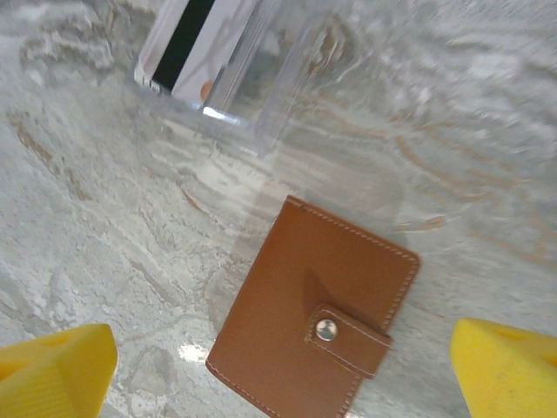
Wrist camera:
In terms of distance from the camera, does the stand at column 261, row 83 exceed the spot at column 379, row 228? Write 1 for yes and 0 for no.
Answer: 1
Depth comparison between the spot at column 449, row 300 and the spot at column 316, row 77: which is farther?
Answer: That's the spot at column 316, row 77.
What's the z-distance of the spot at column 423, row 124 from the camera, in centimetres?
Answer: Close to 18.4cm.
How far does the spot at column 211, row 200 lie from the point of view of this shot, in centimetres?
Answer: Roughly 21.5cm from the viewpoint.
I'd like the distance from the camera to the spot at column 72, row 191. (Unit: centimetres)
Answer: About 25.0cm.
What is the distance between the camera and the spot at column 329, row 133, in centimetres?
Answer: Roughly 19.9cm from the viewpoint.
